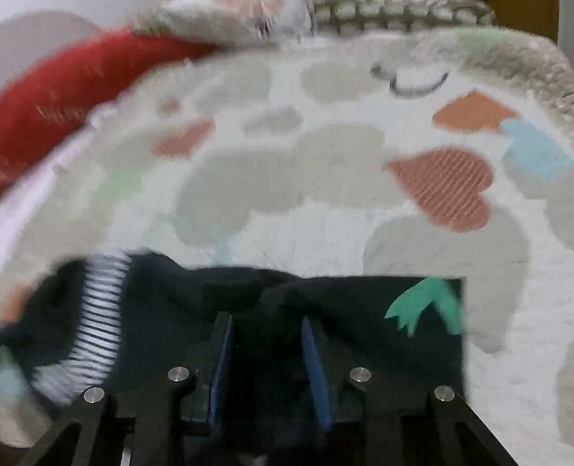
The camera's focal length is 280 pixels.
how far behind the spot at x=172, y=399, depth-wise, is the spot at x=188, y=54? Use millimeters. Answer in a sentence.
Depth-wise, the spot at x=188, y=54 exceeds the spot at x=172, y=399 by 509 mm.
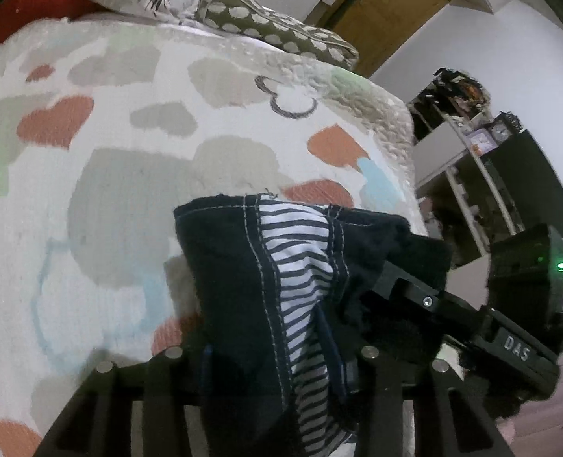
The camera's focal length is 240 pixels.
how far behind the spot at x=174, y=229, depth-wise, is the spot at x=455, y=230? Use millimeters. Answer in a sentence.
Depth-wise, the spot at x=455, y=230 exceeds the spot at x=174, y=229 by 1139 mm.
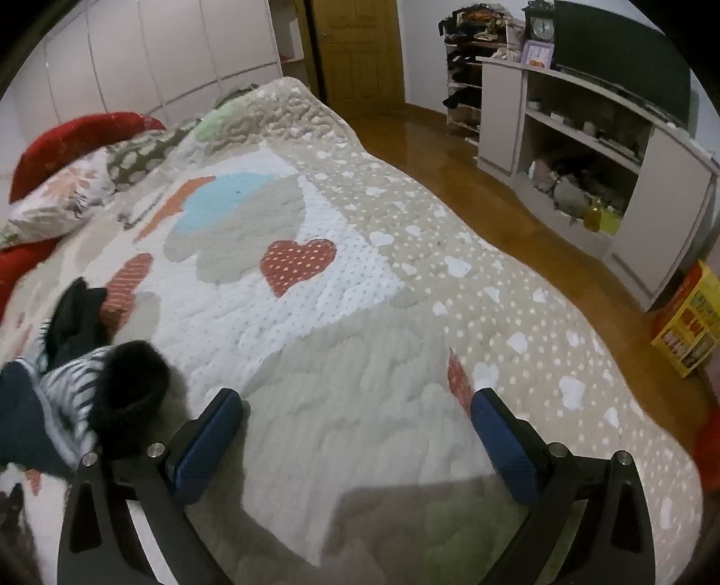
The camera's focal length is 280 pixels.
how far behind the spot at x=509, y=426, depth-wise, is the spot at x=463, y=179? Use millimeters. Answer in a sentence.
Depth-wise, the spot at x=463, y=179 exceeds the spot at x=509, y=426 by 1200 mm.
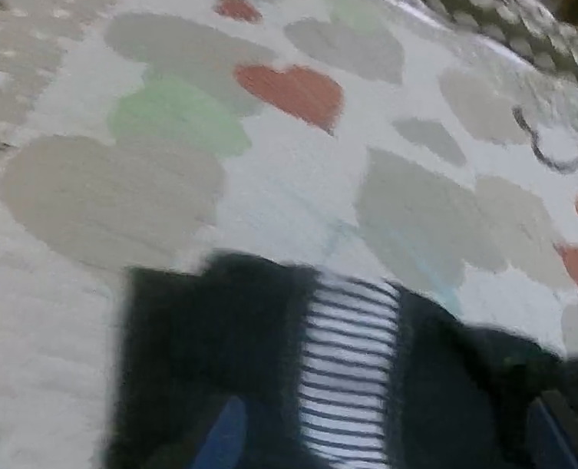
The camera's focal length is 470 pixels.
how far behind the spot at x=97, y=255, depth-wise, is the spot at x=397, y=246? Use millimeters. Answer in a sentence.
Depth-wise, the spot at x=397, y=246 exceeds the spot at x=97, y=255 by 71 mm.
